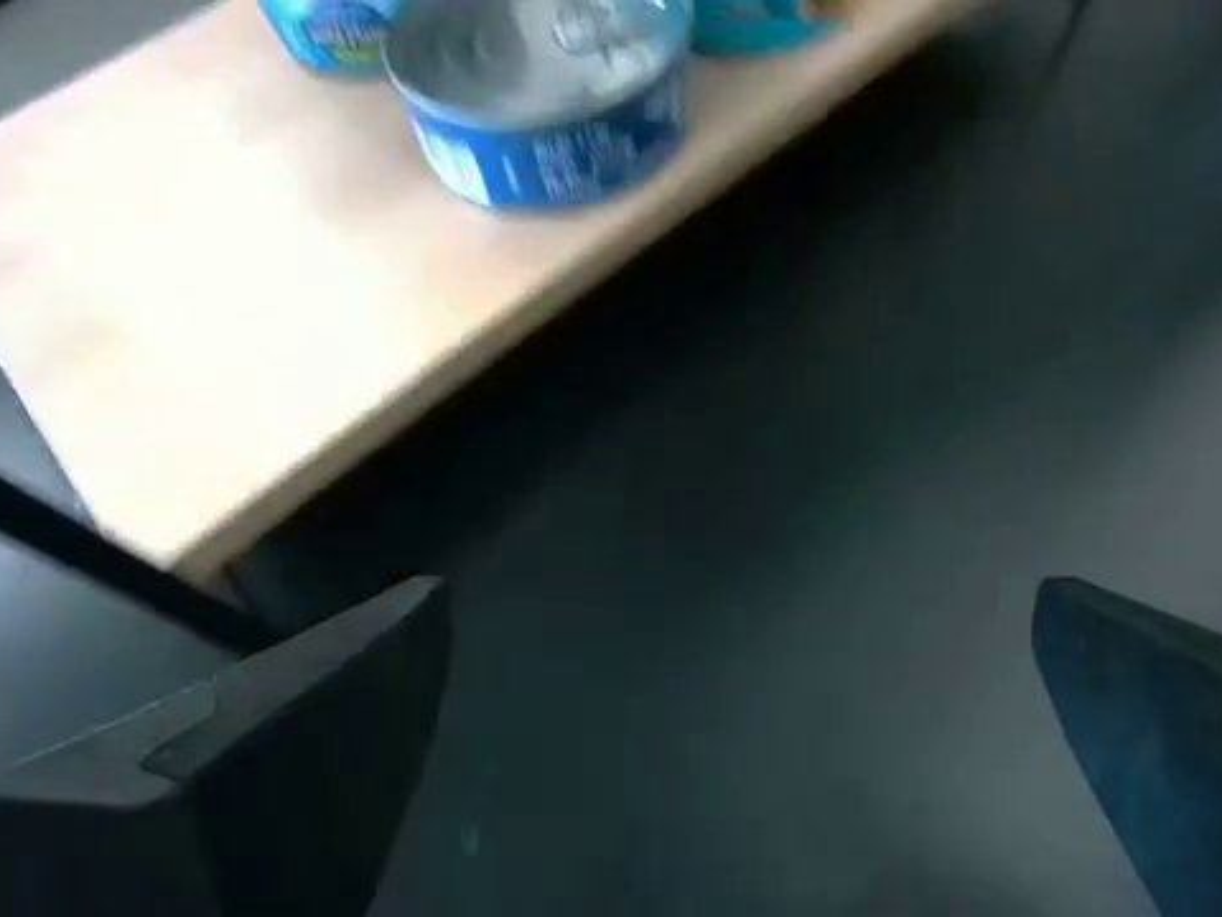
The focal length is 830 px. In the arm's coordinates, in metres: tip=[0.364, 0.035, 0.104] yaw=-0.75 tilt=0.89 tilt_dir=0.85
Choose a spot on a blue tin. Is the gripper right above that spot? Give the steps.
Blue tin: at (543, 103)
Going straight down, the gripper lands at: (728, 772)
Gap right in the picture ~ -0.045 m
Gap up in the picture ~ 0.152 m
Picture right, in the arm's axes = (cos(yaw), sin(yaw)) = (cos(-0.75), sin(-0.75)) = (0.732, -0.682)
Picture up, in the arm's axes = (-sin(yaw), cos(yaw)) = (0.682, 0.732)
Move = gap right * picture right + gap up * picture up = -0.045 * (0.732, -0.682) + 0.152 * (0.682, 0.732) = (0.071, 0.142) m
Goal = tip + move = (0.364, 0.035) + (0.071, 0.142) = (0.435, 0.177) m
Distance to move = sqrt(0.071**2 + 0.142**2) = 0.159 m
Lined up (within 0.02 m)? 0.159 >= 0.02, so no
